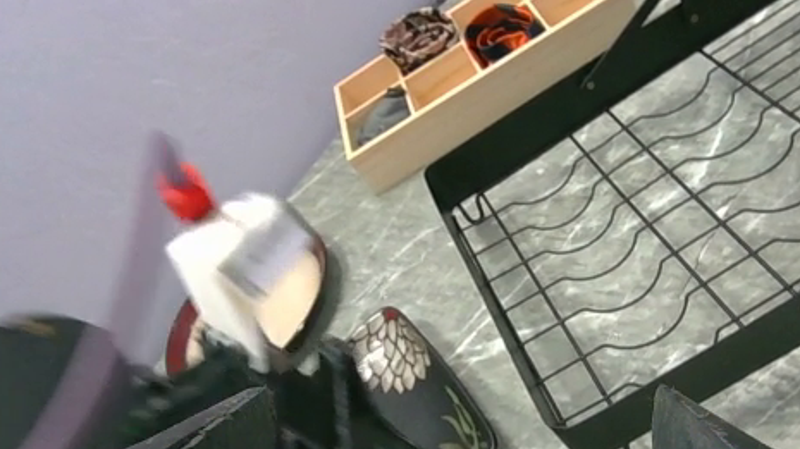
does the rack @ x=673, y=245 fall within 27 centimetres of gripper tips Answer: No.
